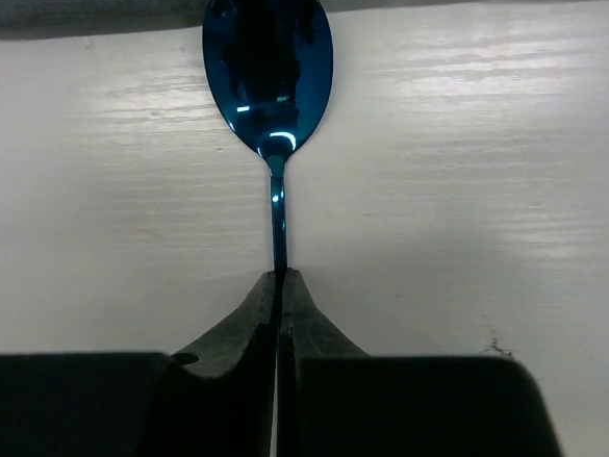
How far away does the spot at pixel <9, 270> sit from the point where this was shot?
0.153 m

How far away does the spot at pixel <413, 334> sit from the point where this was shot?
0.154 m

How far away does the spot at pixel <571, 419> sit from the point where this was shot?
0.159 m

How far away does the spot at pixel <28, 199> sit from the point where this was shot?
0.148 m

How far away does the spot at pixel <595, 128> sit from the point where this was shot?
0.138 m

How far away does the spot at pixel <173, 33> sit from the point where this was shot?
0.135 m

